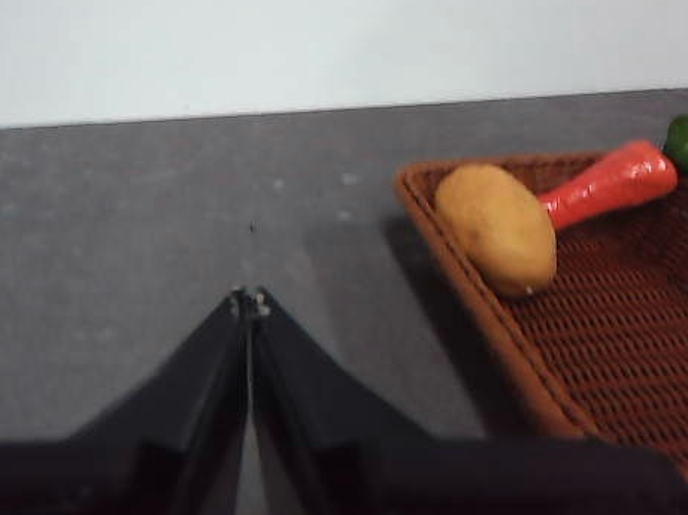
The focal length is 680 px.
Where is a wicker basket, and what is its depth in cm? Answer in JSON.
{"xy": [606, 356], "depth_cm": 36.5}
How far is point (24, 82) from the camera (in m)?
0.735
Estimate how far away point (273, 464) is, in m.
0.098
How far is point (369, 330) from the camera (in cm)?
41.0
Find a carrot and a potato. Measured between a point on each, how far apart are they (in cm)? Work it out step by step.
Carrot: pixel (636, 173), depth ~ 43.8 cm
Potato: pixel (494, 217), depth ~ 39.5 cm
Offset across the image ~ 10.9 cm
Depth offset = 43.8 - 39.5 = 4.3 cm
Total distance = sqrt(offset across the image**2 + depth offset**2) = sqrt(10.9**2 + 4.3**2) = 11.7 cm
